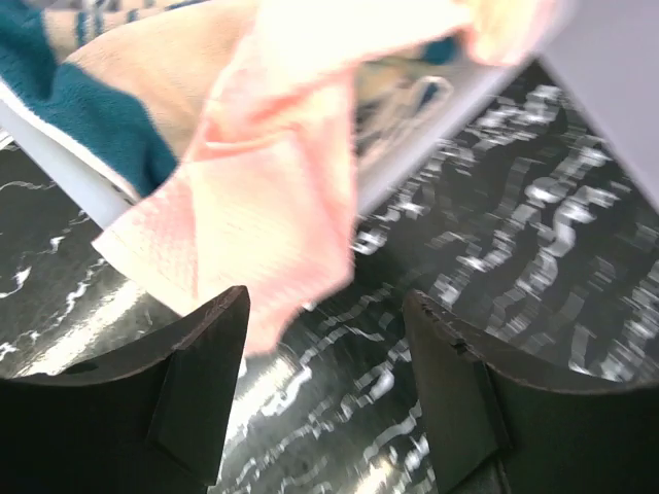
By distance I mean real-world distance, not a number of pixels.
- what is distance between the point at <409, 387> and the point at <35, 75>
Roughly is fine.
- 343mm
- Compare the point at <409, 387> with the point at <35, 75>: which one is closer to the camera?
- The point at <35, 75>
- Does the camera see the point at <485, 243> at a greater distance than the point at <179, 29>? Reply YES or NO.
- YES
